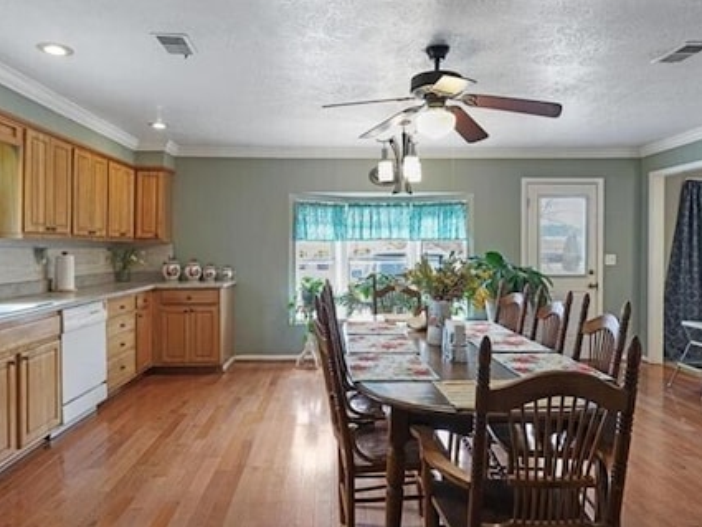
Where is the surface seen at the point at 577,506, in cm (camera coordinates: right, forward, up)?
(65, 176, -70)

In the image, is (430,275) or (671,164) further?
(671,164)

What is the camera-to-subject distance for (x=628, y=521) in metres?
2.85

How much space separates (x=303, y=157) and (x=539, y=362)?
14.4ft

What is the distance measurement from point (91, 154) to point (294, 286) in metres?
2.54

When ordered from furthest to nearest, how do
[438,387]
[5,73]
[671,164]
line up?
[671,164] → [5,73] → [438,387]

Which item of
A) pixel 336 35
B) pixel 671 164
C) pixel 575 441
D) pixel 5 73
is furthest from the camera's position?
pixel 671 164

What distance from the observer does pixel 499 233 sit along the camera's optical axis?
6633mm

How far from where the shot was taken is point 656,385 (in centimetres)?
554

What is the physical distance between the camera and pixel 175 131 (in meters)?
5.56

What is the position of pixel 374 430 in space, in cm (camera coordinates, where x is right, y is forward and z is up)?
(10, 271, -75)

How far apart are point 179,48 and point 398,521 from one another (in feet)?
8.46

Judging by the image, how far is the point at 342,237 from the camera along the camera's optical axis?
6.70 meters

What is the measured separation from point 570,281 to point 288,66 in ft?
14.4

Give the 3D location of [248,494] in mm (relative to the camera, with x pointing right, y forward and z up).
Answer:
(-529, 3116, -1192)

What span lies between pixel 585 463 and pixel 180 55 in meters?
2.87

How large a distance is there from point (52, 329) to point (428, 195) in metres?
4.19

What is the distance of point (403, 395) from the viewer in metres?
2.08

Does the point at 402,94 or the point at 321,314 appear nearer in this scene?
the point at 321,314

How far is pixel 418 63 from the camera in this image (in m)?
3.46

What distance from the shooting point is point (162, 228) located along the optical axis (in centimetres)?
617

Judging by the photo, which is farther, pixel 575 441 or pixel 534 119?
pixel 534 119

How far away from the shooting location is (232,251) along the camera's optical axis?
6.51 metres
